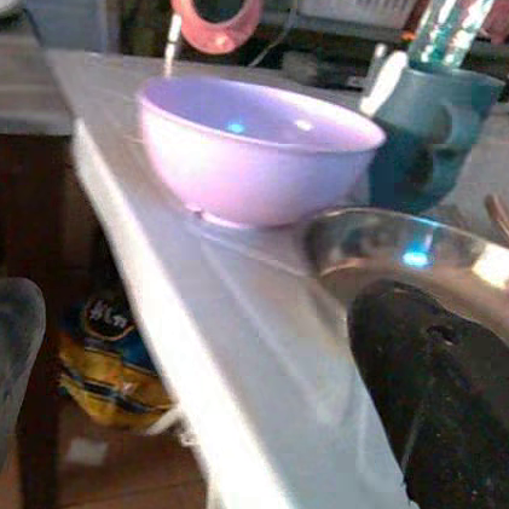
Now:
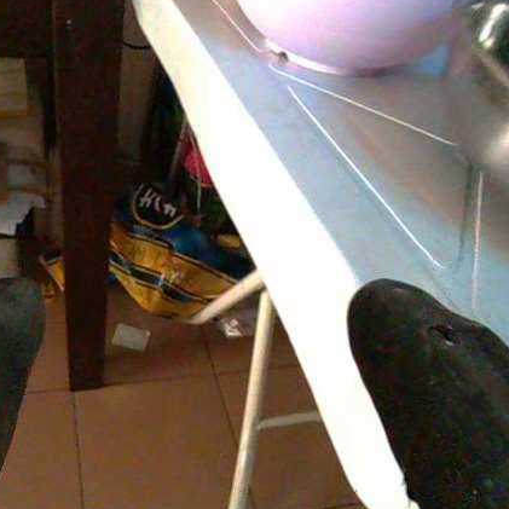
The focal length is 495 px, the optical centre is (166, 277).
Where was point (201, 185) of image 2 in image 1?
hidden
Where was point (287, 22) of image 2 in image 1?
[198, 190]
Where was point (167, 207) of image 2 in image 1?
[117, 318]
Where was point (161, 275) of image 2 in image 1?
[114, 386]
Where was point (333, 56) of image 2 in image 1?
[241, 216]
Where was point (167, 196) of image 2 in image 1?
[117, 307]
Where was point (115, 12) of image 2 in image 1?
[57, 161]
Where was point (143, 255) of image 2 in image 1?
[95, 368]
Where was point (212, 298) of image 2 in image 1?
[166, 408]
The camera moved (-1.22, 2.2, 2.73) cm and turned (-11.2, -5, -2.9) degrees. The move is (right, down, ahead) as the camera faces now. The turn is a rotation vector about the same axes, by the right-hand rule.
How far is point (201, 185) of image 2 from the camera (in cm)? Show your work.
In image 1: hidden, so can't triangulate
Depth by eye ≈ 92.3 cm
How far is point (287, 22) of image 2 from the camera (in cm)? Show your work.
In image 1: (198, 190)
Lens distortion: small
Corrected for the turn = (198, 190) rotated by (11.2, 5, 2.9) degrees = (252, 87)
Shift in y = 87 − 22 = 65 px
Pixels from centre = 87 − 277 = -190 px
Depth = (focal length × move down − pixels from centre × move ahead) ÷ shift = (495 × 2.2 − (-190) × 2.73) ÷ 65 = (1089 − (-518.7)) ÷ 65 = 1607.7 ÷ 65 = 24.7 cm
